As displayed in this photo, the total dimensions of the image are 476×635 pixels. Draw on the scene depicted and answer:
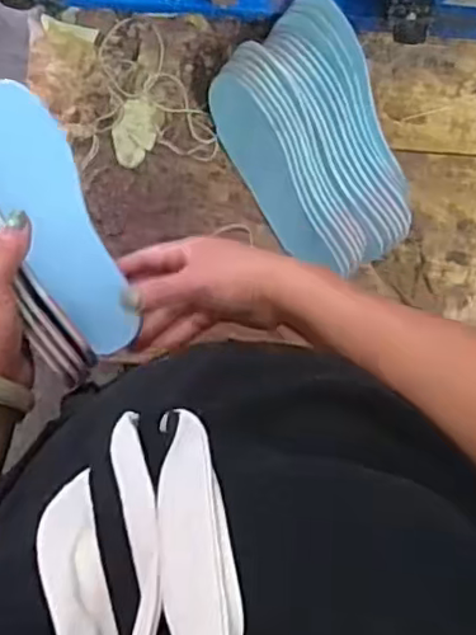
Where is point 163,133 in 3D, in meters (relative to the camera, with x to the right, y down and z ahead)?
(-0.075, -0.190, 0.725)

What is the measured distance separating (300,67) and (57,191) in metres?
0.258

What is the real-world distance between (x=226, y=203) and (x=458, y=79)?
280 millimetres

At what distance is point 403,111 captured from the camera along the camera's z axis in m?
0.728

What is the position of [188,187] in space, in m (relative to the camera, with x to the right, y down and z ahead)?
(-0.049, -0.135, 0.726)

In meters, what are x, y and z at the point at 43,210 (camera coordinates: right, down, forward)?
(-0.148, -0.085, 0.560)

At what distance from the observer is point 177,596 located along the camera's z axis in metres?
0.211

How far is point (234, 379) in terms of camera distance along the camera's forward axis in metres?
0.391

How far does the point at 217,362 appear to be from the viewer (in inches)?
15.80

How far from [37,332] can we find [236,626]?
0.341 metres

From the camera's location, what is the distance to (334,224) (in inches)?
26.77

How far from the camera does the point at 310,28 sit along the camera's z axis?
0.653 metres

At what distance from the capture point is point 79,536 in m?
0.239

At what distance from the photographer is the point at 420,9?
23.99 inches

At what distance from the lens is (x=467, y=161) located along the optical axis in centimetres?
73.5

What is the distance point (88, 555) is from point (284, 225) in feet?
1.660
